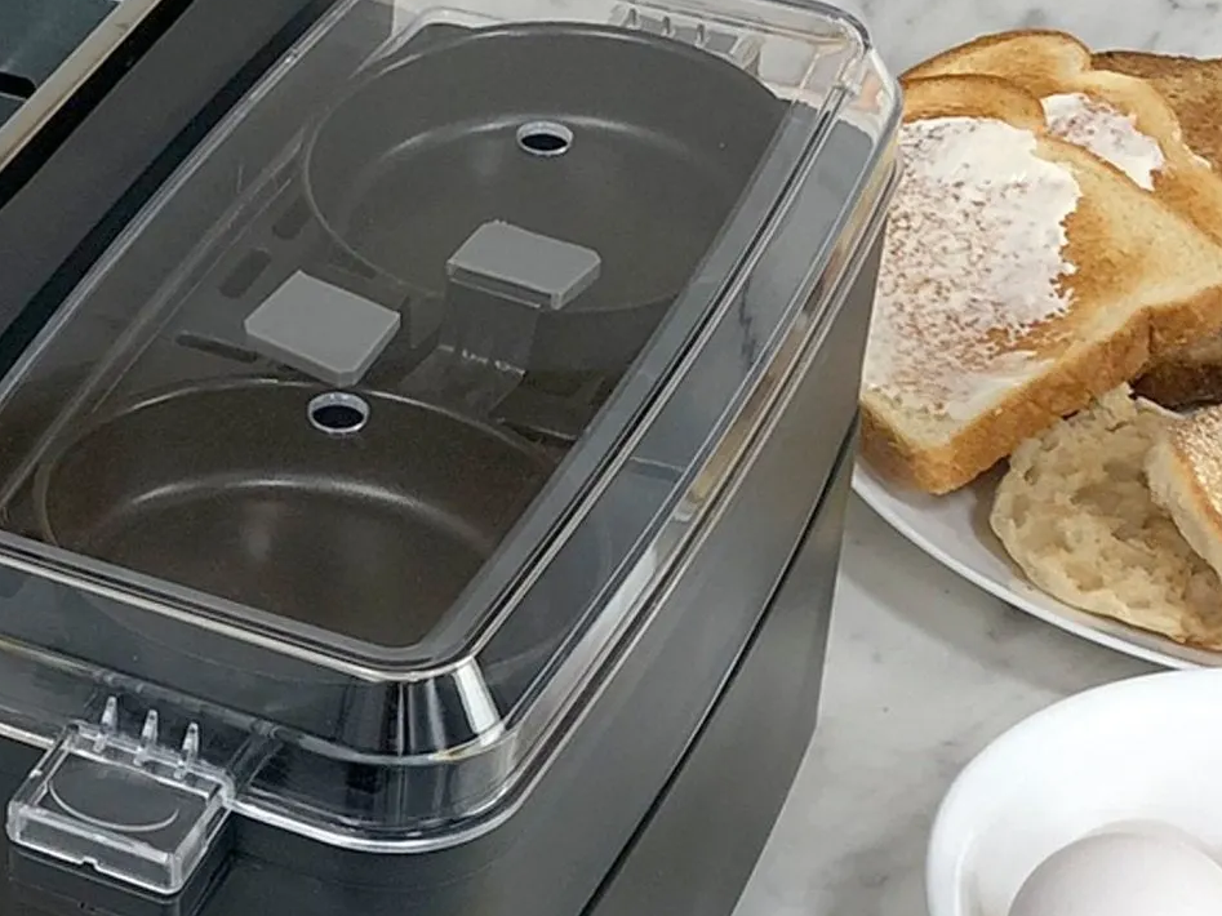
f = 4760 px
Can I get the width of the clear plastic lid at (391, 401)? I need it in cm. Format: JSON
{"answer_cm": 11.9}
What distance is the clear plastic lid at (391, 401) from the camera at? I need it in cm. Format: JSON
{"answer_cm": 89.4}
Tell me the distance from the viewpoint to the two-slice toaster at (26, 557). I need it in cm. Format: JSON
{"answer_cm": 85.4}
